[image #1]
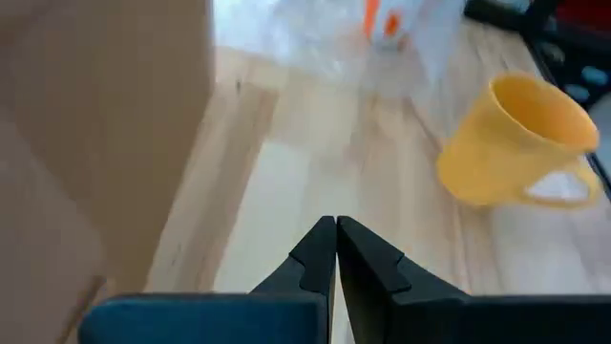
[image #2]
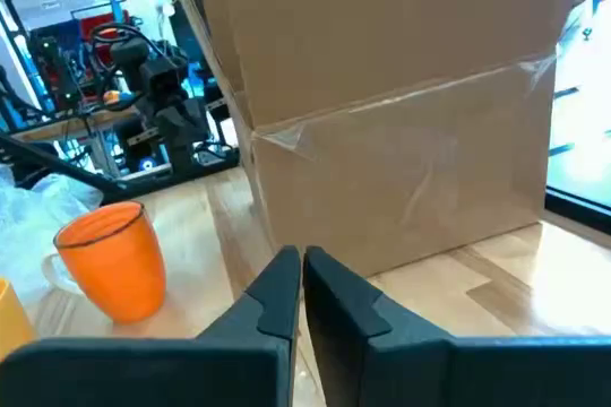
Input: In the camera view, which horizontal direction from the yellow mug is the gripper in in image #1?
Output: Left.
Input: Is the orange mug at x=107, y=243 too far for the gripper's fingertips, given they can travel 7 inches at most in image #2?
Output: Yep.
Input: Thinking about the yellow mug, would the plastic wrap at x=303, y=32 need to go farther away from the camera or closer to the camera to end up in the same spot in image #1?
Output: Closer.
